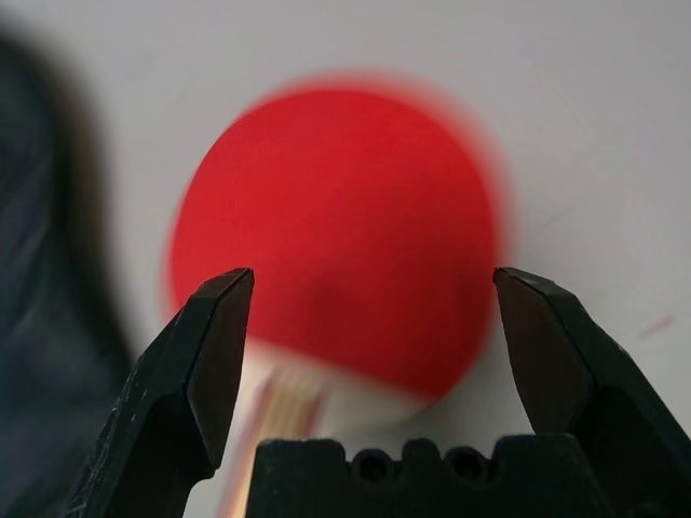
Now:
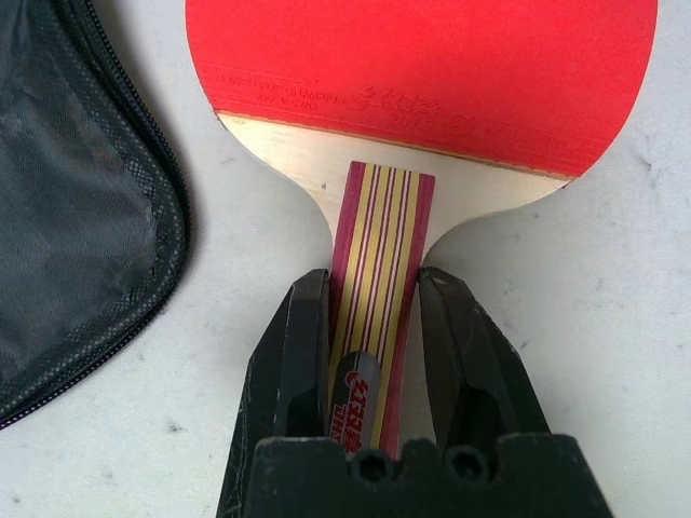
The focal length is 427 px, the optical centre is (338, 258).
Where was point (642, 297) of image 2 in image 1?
hidden
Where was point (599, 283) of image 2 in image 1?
hidden
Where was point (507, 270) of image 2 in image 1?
hidden
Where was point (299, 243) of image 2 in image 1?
hidden
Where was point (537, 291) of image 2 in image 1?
hidden
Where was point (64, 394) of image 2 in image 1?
out of view
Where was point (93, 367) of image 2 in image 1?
out of view
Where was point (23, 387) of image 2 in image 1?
out of view
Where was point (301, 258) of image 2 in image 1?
hidden
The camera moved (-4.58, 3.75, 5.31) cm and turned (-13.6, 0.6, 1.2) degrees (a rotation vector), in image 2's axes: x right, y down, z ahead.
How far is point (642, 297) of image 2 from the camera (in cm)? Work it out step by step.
In image 1: hidden, so can't triangulate
Estimated depth ≈ 13.1 cm
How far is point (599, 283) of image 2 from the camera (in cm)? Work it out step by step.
In image 1: hidden, so can't triangulate
Estimated depth ≈ 13.2 cm
